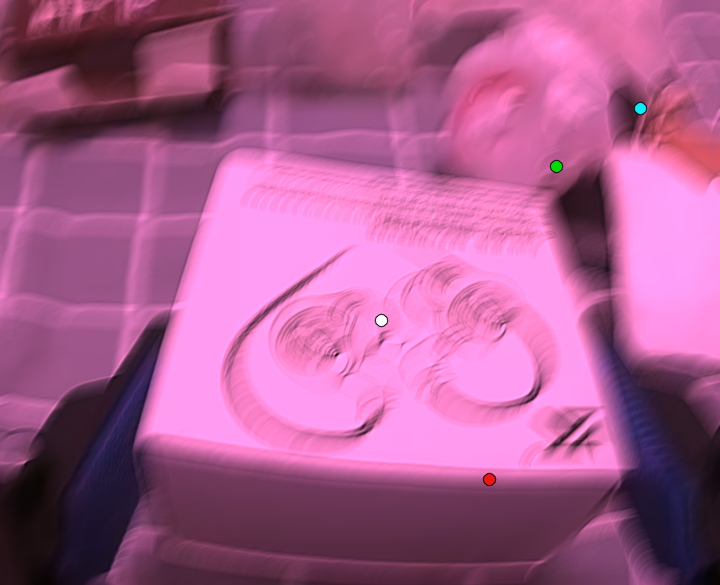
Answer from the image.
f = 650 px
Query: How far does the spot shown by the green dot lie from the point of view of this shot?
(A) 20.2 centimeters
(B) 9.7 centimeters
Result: A
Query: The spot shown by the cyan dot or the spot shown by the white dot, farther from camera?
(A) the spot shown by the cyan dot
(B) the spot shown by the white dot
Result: A
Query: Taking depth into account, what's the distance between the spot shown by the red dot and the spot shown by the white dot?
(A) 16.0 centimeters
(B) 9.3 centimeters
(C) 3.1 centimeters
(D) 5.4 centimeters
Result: C
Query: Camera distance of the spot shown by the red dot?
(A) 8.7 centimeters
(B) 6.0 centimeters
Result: A
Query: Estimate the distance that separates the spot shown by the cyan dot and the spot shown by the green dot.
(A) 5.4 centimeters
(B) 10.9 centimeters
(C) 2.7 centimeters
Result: A
